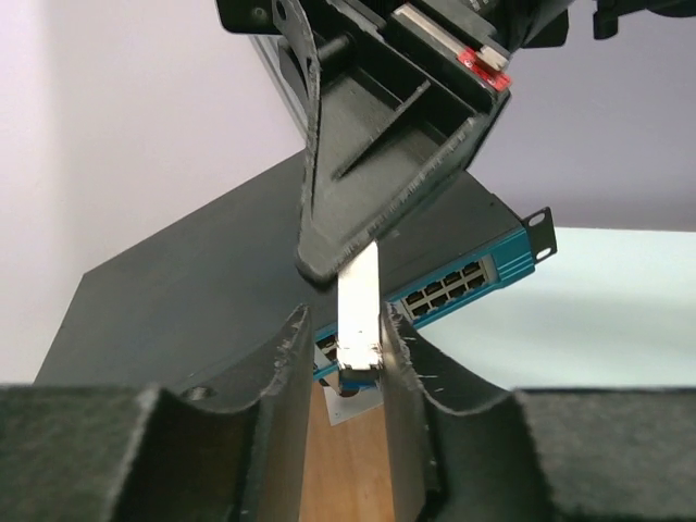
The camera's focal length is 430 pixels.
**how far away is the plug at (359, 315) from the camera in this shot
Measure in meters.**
~0.145 m

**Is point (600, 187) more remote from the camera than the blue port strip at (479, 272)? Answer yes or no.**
yes

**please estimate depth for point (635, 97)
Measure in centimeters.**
~53.7 cm

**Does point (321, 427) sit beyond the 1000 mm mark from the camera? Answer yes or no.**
no

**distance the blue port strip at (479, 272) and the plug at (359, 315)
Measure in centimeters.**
~16.1 cm

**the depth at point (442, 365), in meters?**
~0.091 m

